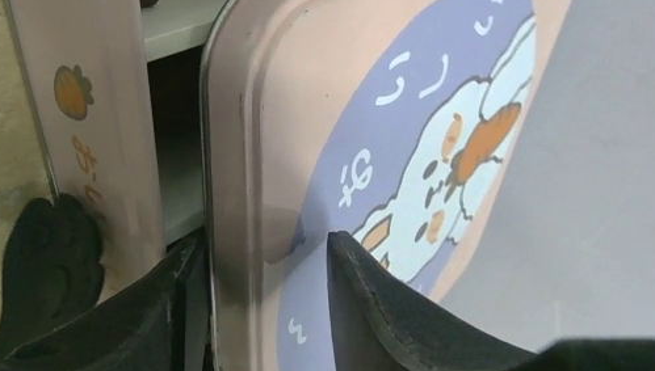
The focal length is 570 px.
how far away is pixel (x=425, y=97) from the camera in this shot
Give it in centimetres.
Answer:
16.2
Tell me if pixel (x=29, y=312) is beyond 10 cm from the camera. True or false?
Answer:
True.
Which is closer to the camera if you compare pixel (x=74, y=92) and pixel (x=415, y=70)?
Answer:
pixel (x=74, y=92)
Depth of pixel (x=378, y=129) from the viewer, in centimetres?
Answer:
14.9
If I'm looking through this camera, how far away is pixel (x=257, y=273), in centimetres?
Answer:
13.1
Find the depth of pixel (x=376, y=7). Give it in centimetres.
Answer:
12.4
